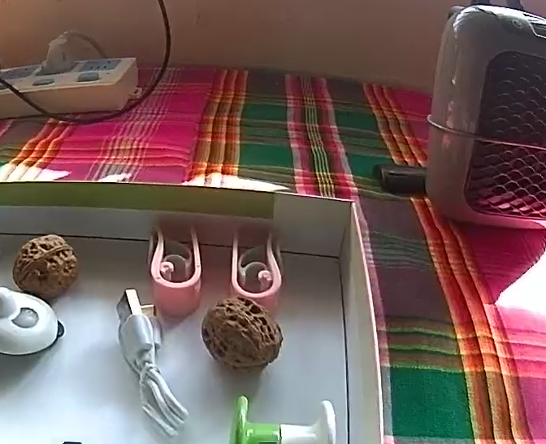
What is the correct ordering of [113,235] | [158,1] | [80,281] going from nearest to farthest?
[80,281] → [113,235] → [158,1]

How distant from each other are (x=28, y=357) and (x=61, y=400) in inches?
1.11

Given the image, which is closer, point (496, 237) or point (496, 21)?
point (496, 21)

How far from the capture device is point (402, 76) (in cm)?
49.2

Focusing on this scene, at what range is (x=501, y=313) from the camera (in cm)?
23.9

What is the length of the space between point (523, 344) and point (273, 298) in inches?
5.14

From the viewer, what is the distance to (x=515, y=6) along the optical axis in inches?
11.01

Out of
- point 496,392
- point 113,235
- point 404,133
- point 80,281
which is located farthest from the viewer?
point 404,133

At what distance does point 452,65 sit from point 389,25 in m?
0.24

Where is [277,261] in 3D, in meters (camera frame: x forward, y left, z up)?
(0.224, -0.002, -0.017)

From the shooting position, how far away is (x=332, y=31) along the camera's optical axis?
47.4cm

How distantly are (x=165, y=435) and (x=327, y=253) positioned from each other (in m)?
0.12

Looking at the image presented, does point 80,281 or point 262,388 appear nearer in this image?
point 262,388

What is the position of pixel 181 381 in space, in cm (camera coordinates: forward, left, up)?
(18.4, 3.5, -6.1)

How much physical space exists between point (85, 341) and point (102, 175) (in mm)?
142

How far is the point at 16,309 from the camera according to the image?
0.18 m

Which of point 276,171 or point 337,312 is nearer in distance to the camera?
point 337,312

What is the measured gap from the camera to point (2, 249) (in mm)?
238

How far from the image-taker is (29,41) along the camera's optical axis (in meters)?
0.48

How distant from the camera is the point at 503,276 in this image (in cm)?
26.4

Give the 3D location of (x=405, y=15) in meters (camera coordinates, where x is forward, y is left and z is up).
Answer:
(0.457, -0.137, 0.207)

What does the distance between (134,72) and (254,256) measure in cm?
27.9

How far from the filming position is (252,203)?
235 millimetres
